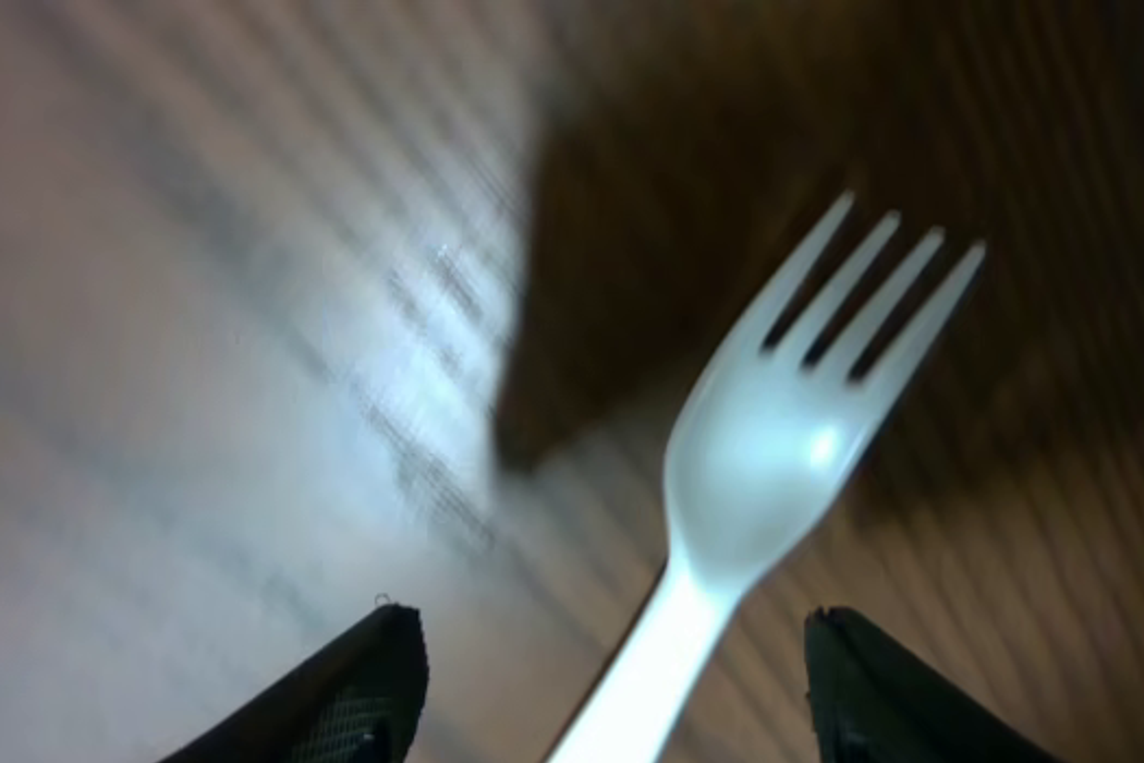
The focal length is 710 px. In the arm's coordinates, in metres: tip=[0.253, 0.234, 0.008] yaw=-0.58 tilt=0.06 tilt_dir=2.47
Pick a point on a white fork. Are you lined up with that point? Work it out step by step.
White fork: pixel (779, 424)
Spot straight below the gripper: (607, 546)
Error right in the picture: about 0.023 m
Error up in the picture: about 0.025 m
Picture right, in the arm's axes = (cos(yaw), sin(yaw)) = (cos(-0.58), sin(-0.58)) = (0.836, -0.548)
Picture up, in the arm's axes = (-sin(yaw), cos(yaw)) = (0.548, 0.836)
Move = error right * picture right + error up * picture up = 0.023 * (0.836, -0.548) + 0.025 * (0.548, 0.836) = (0.033, 0.008) m
Target = tip + move = (0.253, 0.234) + (0.033, 0.008) = (0.286, 0.242) m
Length of the move = sqrt(0.033^2 + 0.008^2) = 0.034 m
Lined up (within 0.02 m)? 0.034 >= 0.02, so no
